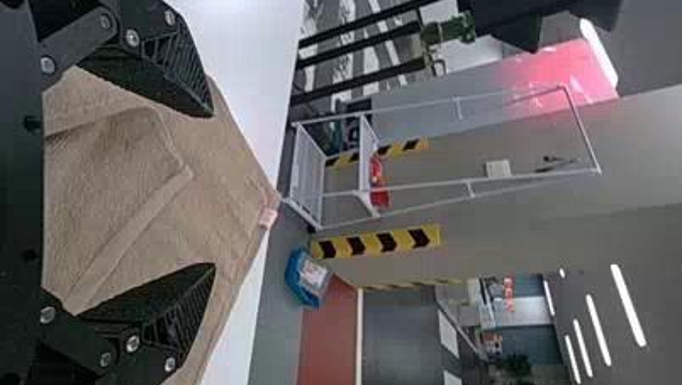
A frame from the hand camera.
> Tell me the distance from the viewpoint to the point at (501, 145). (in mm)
approx. 2098 millimeters
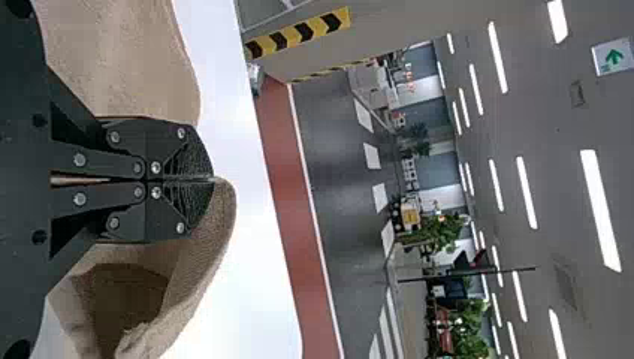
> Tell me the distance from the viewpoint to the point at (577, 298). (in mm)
approx. 4355 millimeters
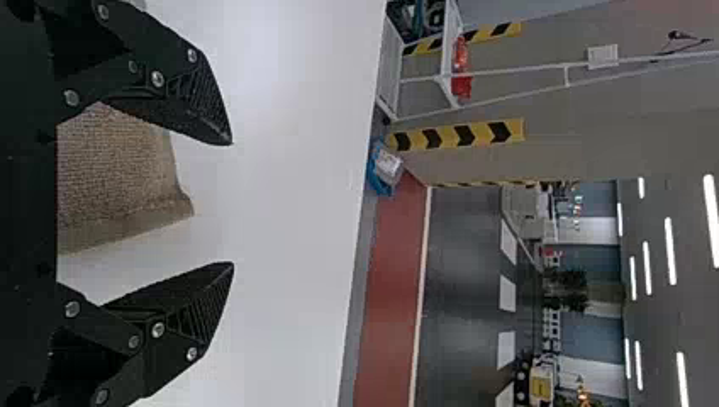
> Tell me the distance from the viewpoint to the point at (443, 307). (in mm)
approx. 3345 millimeters
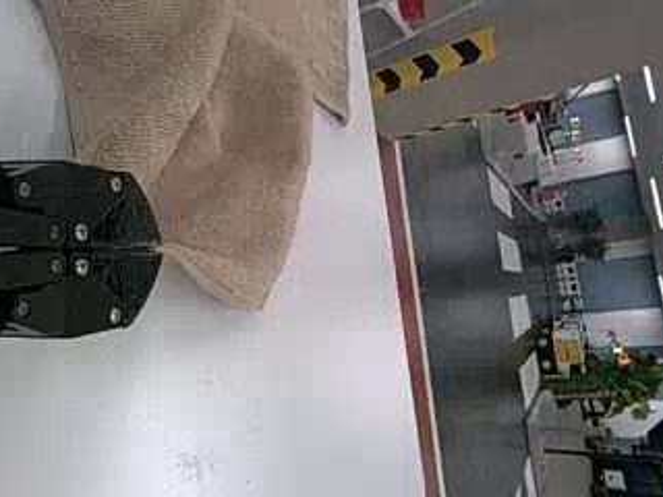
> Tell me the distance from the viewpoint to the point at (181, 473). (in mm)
approx. 228 millimeters
